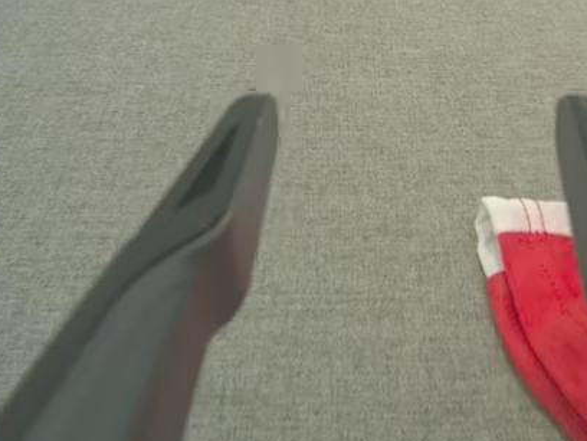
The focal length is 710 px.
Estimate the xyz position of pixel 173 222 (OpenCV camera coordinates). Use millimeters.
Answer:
(-14, 0, 86)

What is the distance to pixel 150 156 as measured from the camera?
0.237 meters

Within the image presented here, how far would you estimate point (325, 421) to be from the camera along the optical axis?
6.92 inches

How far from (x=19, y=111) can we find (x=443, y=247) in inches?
6.08

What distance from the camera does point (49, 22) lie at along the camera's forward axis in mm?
298

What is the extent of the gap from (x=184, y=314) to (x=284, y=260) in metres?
0.127

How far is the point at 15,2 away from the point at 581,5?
257mm

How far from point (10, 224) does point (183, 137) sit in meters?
0.057

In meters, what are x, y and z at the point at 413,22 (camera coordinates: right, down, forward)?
(0.052, -0.085, 0.293)

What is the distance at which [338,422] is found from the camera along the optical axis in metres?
0.176

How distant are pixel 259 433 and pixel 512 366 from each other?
64mm

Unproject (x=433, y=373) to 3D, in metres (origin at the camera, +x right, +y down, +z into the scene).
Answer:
(0.036, 0.038, 0.182)

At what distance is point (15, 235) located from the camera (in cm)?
21.7

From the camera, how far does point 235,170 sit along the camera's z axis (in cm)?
9.2

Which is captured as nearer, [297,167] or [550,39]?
[297,167]

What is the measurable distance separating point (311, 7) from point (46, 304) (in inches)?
6.68

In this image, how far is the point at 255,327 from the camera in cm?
19.3

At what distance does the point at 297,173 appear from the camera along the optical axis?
0.748 ft

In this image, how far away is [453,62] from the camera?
0.268 m
